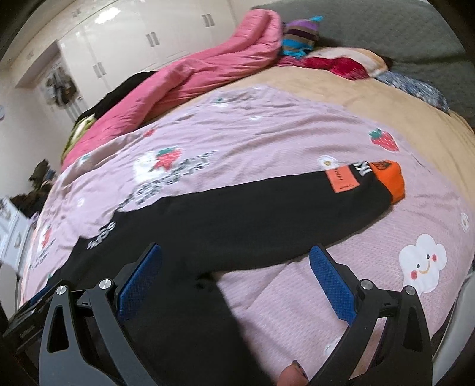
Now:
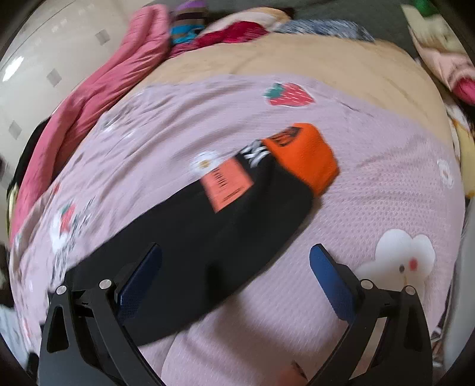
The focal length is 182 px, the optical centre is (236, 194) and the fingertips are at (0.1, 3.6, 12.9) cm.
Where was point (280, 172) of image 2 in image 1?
[376, 183]
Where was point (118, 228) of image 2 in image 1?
[245, 180]
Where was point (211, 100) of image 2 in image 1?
[332, 122]
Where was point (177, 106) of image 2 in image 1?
[308, 116]
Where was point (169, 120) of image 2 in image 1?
[301, 123]
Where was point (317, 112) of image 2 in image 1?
[399, 158]
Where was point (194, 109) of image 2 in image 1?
[320, 123]
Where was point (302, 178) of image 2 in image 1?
[388, 190]
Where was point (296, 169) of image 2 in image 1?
[385, 184]
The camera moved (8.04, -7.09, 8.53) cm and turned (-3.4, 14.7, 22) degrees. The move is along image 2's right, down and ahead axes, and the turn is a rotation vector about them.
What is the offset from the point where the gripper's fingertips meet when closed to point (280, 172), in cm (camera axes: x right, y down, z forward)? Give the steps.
Same point in image 1: (376, 183)
Lens distortion: too large to triangulate
Depth by eye ≈ 15.0 cm
Right of the camera = (x - centre x) · depth / focal length = (280 - 236) · 15.0 / 182 = 3.6 cm
Down from the camera = (y - centre y) · depth / focal length = (172 - 194) · 15.0 / 182 = -1.8 cm
Offset = (right, down, depth) - fingertips = (3.6, -1.8, 15.0) - (0.1, 3.6, 12.9) = (3.5, -5.4, 2.1) cm
Between the fingers? no
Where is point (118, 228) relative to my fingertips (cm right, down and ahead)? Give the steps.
Same point in image 1: (245, 180)
Lens distortion: too large to triangulate
Depth by eye ≈ 19.1 cm
Right of the camera ≈ -14.9 cm
Down from the camera ≈ 4.3 cm
Offset = (right, down, depth) - fingertips = (-14.9, 4.3, 19.1) - (0.1, 3.6, 12.9) = (-15.0, 0.7, 6.2) cm
Between the fingers? no
